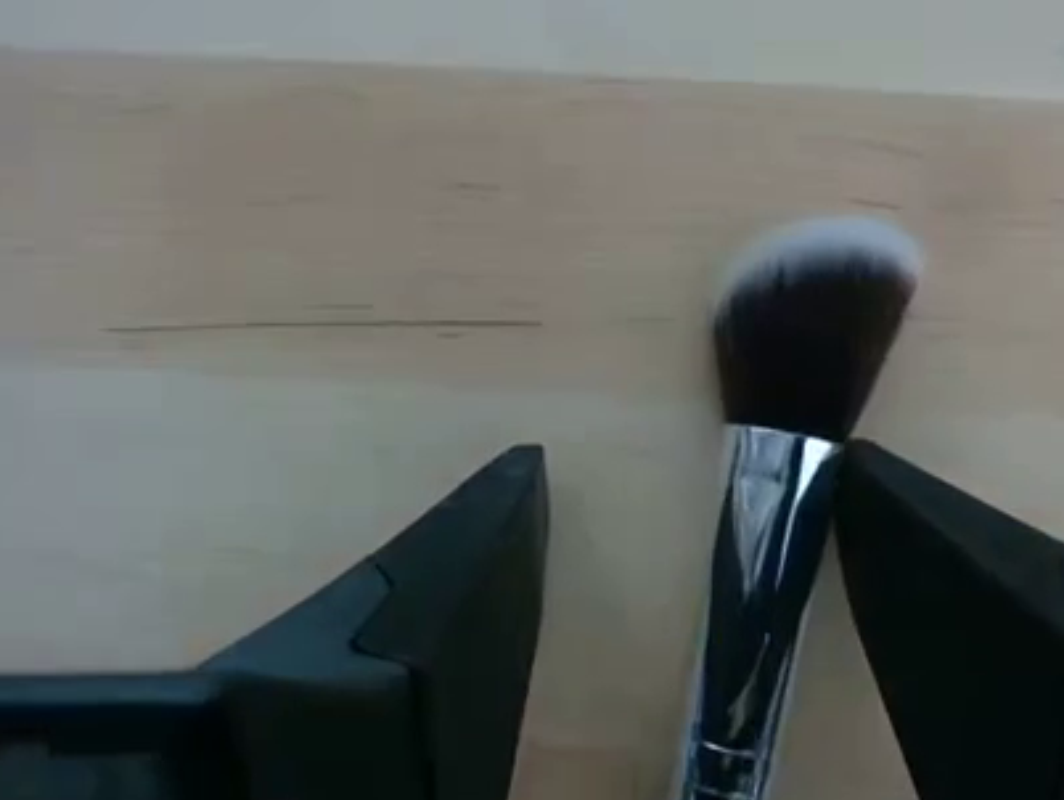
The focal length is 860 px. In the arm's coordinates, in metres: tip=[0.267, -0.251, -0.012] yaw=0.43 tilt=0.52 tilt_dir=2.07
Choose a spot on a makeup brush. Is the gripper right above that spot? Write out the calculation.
Makeup brush: pixel (819, 284)
Going straight down, the gripper lands at: (706, 484)
Error right in the picture ~ 0.013 m
Error up in the picture ~ 0.024 m
Picture right, in the arm's axes = (cos(yaw), sin(yaw)) = (cos(0.43), sin(0.43)) = (0.909, 0.417)
Picture up, in the arm's axes = (-sin(yaw), cos(yaw)) = (-0.417, 0.909)
Move = error right * picture right + error up * picture up = 0.013 * (0.909, 0.417) + 0.024 * (-0.417, 0.909) = (0.002, 0.027) m
New position = tip + move = (0.267, -0.251) + (0.002, 0.027) = (0.269, -0.224) m
Length of the move = sqrt(0.002**2 + 0.027**2) = 0.027 m
Lined up (within 0.02 m)? 0.027 >= 0.02, so no
